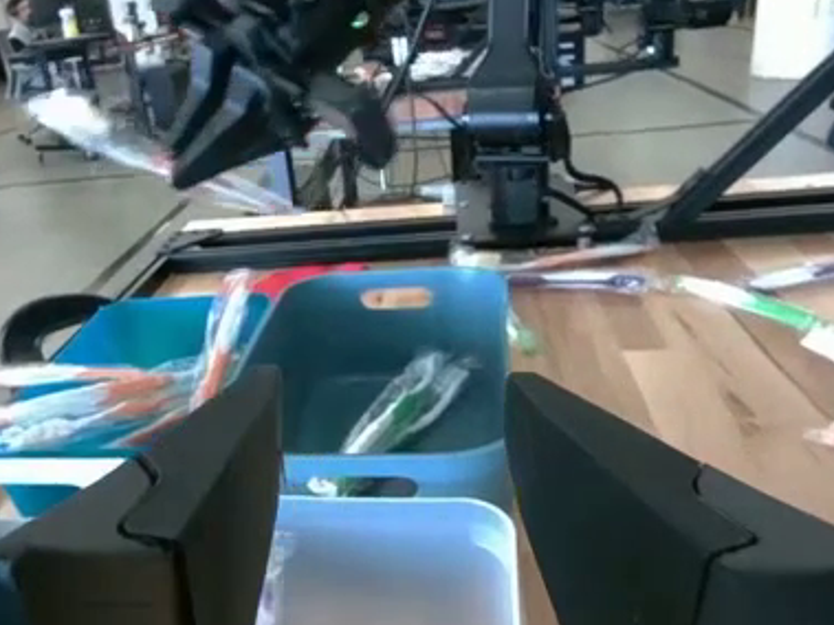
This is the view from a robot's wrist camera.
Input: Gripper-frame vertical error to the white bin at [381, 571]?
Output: Down by 6.2 in
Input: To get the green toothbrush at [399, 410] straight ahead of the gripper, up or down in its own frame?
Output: Down
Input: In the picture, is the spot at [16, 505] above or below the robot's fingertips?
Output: Below
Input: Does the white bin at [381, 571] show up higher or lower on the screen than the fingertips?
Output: Lower
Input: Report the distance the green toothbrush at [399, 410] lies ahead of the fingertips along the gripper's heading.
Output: 10.9 in
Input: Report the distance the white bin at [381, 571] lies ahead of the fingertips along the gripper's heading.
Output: 5.7 in
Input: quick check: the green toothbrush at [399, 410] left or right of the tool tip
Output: Right
